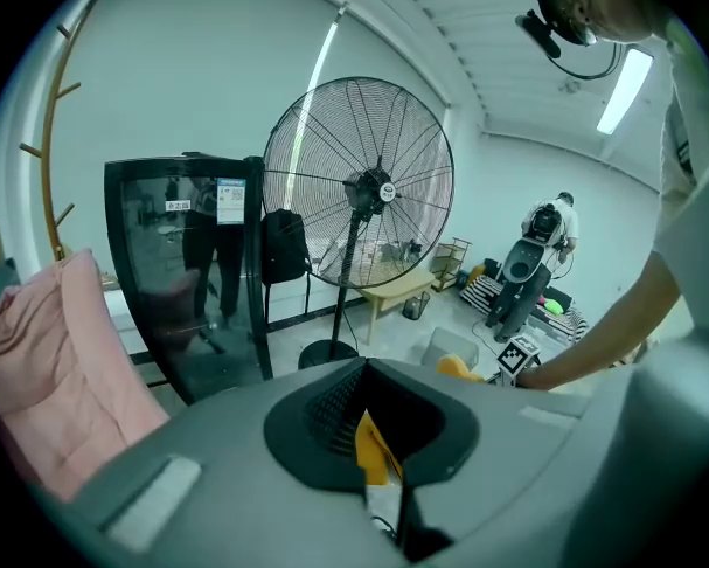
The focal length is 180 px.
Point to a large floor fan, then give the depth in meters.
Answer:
(362, 189), 0.590 meters

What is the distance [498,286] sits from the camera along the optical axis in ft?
6.386

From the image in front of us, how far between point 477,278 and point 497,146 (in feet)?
7.153

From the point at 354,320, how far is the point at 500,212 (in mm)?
2704

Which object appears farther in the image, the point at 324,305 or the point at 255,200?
the point at 324,305

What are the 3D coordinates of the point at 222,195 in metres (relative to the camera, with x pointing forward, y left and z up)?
(0.328, 0.310, 0.201)

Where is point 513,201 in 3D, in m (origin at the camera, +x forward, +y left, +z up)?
(1.913, -2.395, 1.228)

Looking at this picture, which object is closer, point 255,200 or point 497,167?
point 255,200

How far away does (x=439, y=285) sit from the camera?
2375 millimetres

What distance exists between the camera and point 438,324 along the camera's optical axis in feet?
5.661

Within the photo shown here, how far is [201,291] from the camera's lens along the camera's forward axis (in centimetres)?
39.0

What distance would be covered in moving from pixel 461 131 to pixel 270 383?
2.890m

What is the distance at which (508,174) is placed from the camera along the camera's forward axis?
1.841 metres

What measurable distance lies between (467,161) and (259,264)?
296.9 centimetres

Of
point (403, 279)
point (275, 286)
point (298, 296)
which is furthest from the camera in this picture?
point (403, 279)

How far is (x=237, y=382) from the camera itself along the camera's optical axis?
59.6 centimetres

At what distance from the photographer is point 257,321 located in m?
0.544

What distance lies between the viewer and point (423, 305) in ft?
5.498
